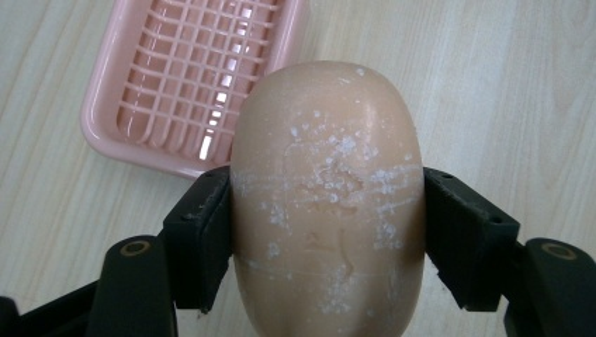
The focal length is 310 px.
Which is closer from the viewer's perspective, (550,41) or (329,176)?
(329,176)

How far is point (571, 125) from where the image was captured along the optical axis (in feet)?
0.543

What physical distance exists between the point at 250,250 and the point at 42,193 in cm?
15.6

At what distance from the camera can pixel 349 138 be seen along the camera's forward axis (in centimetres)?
7.2

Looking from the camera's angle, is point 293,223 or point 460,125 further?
point 460,125

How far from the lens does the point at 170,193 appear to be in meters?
0.165

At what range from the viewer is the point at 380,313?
0.074 m

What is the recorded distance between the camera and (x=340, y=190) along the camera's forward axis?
72mm

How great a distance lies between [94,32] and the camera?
0.174 meters

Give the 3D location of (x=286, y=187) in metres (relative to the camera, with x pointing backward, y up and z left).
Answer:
(-0.073, -0.005, 0.003)

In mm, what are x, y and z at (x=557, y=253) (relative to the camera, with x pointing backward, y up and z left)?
(-63, -18, -54)

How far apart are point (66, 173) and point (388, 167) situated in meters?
0.176

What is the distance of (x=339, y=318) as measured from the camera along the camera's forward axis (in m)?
0.071

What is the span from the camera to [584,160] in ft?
0.537

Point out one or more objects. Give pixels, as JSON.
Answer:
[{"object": "pink dish", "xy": [190, 77]}]

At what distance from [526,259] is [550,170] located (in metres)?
0.136

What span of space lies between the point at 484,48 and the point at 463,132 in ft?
0.165

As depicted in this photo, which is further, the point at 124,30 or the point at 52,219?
the point at 52,219
